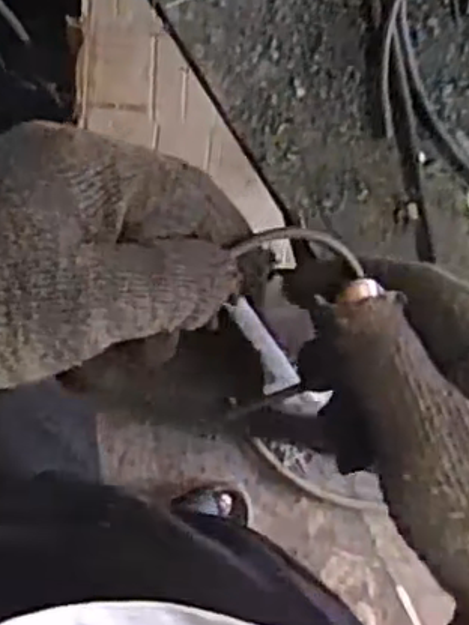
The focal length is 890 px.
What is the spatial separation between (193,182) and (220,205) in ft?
0.050

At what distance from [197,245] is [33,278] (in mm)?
63

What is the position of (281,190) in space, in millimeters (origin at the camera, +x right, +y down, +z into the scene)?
(22, -57, 415)

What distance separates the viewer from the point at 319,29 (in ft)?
1.389

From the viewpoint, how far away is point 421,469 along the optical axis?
28.4cm

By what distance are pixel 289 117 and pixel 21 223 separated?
7.85 inches

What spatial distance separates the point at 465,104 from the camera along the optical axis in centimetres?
43.3

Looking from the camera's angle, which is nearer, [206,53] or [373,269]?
[373,269]

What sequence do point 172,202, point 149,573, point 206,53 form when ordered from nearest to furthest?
point 172,202 < point 149,573 < point 206,53

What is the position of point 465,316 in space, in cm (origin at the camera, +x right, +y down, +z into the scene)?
(7.8, 0.1, 30.6)

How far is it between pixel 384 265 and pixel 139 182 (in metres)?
0.096

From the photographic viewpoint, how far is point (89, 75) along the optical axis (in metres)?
0.946

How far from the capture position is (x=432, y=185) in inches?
16.67

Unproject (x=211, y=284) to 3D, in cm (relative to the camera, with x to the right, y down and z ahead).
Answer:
(-0.8, -0.9, 28.9)

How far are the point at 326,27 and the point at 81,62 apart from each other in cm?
57.5

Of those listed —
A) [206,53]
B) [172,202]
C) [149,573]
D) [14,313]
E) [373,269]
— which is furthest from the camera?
[206,53]

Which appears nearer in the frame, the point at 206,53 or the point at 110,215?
the point at 110,215

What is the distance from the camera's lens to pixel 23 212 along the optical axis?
0.826 ft

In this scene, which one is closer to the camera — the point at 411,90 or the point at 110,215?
the point at 110,215

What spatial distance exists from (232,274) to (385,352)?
0.056m

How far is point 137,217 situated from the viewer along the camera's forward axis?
275 millimetres

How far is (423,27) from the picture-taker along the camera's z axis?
1.418 ft

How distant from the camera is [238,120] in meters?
0.414
